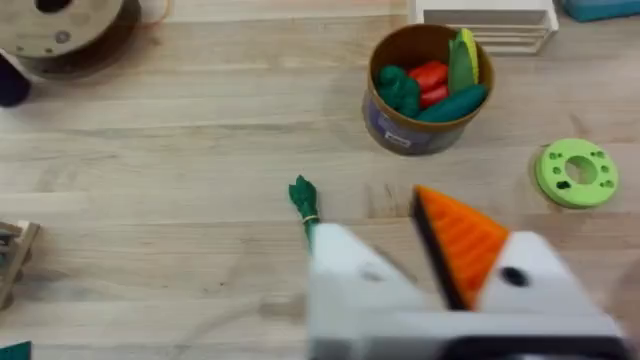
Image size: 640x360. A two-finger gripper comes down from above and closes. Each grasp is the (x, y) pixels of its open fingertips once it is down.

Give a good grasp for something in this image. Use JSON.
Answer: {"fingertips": [[571, 175], [602, 212]]}

